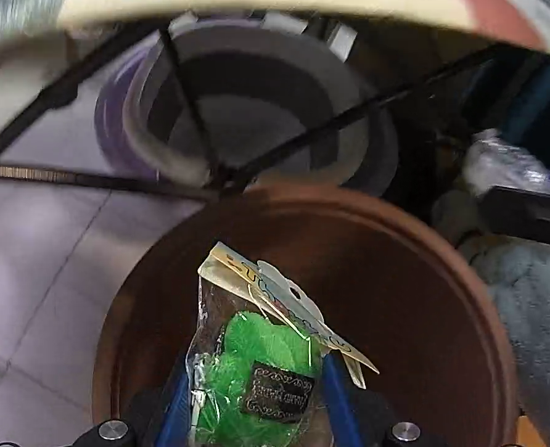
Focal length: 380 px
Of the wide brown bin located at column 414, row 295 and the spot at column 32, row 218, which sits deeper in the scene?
spot at column 32, row 218
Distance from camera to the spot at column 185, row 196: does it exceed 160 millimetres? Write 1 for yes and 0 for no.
1
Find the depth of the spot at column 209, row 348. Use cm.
10.7
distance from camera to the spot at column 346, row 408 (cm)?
8.7
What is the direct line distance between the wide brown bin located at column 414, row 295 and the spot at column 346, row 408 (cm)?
20.9
